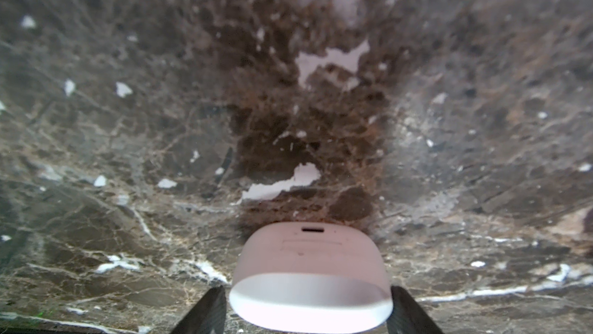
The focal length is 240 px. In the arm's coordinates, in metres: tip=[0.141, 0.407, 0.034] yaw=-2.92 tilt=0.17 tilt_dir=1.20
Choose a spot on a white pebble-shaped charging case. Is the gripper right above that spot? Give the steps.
White pebble-shaped charging case: pixel (311, 274)
Where the gripper would land: (301, 300)
Error right in the picture ≈ 0.003 m
Error up in the picture ≈ 0.024 m
Picture right, in the arm's axes = (cos(yaw), sin(yaw)) = (cos(-2.92), sin(-2.92)) = (-0.976, -0.220)
Picture up, in the arm's axes = (-sin(yaw), cos(yaw)) = (0.220, -0.976)
Move = error right * picture right + error up * picture up = 0.003 * (-0.976, -0.220) + 0.024 * (0.220, -0.976) = (0.002, -0.024) m
New position = tip + move = (0.141, 0.407) + (0.002, -0.024) = (0.143, 0.383) m
Length of the move = sqrt(0.002^2 + (-0.024)^2) = 0.024 m
Lined up (within 0.02 m)? 0.024 >= 0.02, so no
